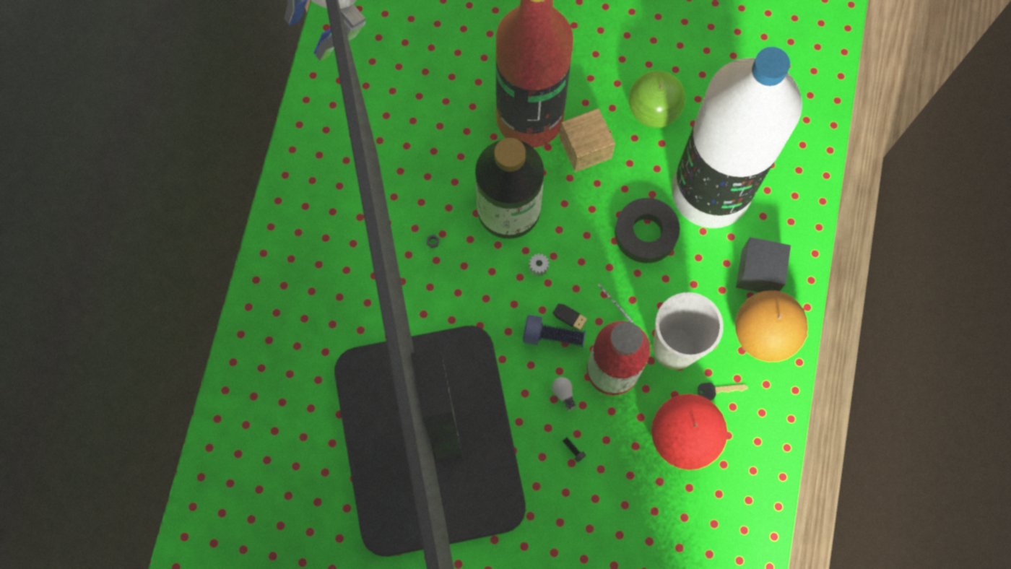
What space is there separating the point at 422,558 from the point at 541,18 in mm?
547

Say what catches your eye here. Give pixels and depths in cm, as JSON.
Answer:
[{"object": "bottle", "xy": [509, 188], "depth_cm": 119.1}, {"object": "key", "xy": [713, 390], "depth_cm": 126.4}]

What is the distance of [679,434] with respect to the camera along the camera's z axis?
1.186m

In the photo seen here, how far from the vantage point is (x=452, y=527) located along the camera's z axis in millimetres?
1217

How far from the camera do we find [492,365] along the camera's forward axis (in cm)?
126.3

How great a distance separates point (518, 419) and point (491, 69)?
0.402m

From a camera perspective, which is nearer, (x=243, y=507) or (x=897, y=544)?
(x=243, y=507)

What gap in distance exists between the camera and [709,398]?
4.138ft

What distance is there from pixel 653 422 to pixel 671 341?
10.4cm

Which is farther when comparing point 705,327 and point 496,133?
point 496,133

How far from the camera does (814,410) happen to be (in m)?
1.983

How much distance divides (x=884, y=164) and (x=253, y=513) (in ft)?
4.350

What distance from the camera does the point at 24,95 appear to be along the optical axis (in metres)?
1.109

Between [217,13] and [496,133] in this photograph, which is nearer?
[496,133]

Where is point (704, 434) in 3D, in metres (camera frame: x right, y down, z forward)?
(0.196, 0.148, 1.185)

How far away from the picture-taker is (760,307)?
4.023 ft

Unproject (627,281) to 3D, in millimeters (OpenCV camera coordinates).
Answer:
(132, -3, 1300)

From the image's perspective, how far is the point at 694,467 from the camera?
120.2 cm
